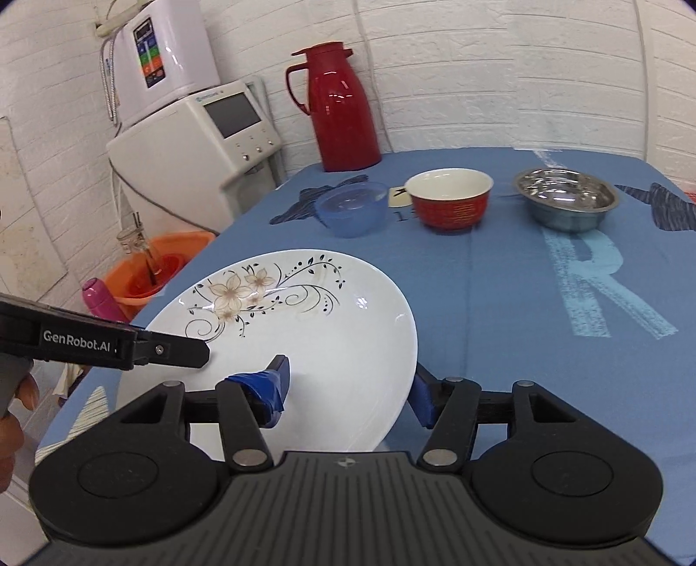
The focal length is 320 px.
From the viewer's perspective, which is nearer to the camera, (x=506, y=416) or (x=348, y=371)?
(x=506, y=416)

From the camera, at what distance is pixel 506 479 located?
0.05 m

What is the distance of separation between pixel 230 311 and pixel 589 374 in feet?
0.85

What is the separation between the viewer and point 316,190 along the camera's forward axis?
61.8 cm

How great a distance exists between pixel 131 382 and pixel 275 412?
11.3 centimetres

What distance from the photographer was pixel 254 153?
0.71m

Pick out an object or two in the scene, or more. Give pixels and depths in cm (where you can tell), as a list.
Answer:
- white floral plate (330, 330): 17.1 cm
- red bowl (450, 198)
- red thermos jug (343, 109): 62.5 cm
- orange tub (152, 274): 73.7 cm
- steel bowl (565, 198): 35.8 cm
- blue plastic bowl (352, 209)

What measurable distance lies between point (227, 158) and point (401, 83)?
0.43 meters

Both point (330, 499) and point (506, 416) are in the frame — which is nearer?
point (330, 499)

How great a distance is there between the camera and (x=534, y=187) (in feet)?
1.22

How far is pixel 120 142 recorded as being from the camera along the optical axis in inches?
26.49

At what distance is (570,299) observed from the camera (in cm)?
24.8

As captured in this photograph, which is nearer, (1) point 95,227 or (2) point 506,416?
(2) point 506,416

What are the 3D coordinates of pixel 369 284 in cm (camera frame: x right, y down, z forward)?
(1.2, 0.1, 17.2)

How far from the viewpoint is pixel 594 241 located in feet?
0.99

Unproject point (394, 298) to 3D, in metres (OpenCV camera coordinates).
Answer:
(0.022, 0.007, 0.155)

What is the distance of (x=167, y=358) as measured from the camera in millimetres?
155

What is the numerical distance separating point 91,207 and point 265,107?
2.041ft
